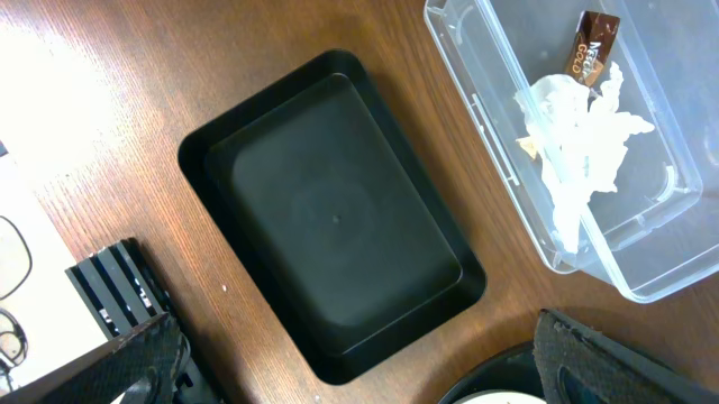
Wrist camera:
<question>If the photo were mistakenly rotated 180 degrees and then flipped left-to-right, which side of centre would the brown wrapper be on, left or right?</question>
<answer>right</answer>
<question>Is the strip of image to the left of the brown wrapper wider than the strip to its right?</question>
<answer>yes</answer>
